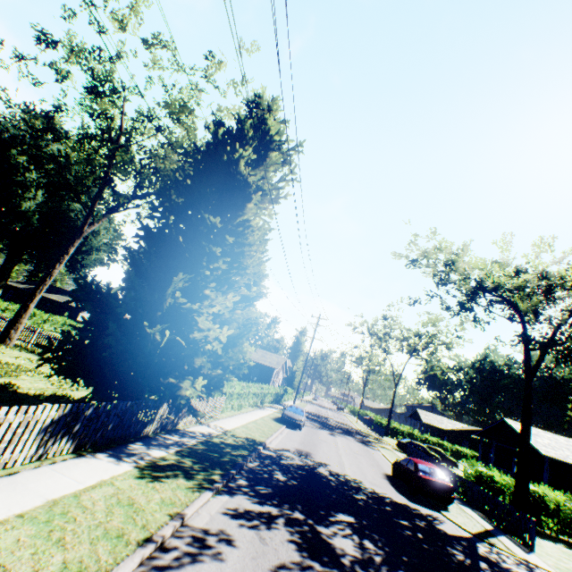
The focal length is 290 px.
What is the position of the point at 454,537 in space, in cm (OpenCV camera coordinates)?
(642, 958, 1089)

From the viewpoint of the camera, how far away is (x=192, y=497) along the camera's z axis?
7.09m

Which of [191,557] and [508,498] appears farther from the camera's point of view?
[508,498]

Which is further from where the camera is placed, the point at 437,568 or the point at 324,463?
the point at 324,463

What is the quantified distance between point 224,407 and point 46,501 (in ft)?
48.1

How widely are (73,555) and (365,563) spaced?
21.1ft

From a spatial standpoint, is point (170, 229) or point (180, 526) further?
point (170, 229)

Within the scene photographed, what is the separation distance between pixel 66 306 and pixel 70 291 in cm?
945

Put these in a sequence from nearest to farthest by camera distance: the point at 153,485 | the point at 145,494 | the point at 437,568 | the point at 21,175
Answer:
the point at 145,494, the point at 153,485, the point at 437,568, the point at 21,175

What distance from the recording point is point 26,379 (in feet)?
40.4

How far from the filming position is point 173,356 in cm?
953

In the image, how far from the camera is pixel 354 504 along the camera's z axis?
35.4ft

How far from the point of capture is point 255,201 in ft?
39.9

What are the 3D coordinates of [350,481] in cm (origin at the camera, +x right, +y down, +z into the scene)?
(312, 940, 1377)

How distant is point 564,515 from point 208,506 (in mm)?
22924

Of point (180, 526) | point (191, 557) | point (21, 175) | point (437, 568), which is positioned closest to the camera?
point (191, 557)

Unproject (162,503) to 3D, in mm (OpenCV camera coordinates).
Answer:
(-2761, 4854, 6379)

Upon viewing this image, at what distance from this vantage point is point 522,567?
1016 cm

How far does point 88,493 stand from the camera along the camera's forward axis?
19.1ft

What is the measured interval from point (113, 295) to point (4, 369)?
24.3 ft

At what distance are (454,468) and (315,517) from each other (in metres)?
36.9

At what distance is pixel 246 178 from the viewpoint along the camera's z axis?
11766mm

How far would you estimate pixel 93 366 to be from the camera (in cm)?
916
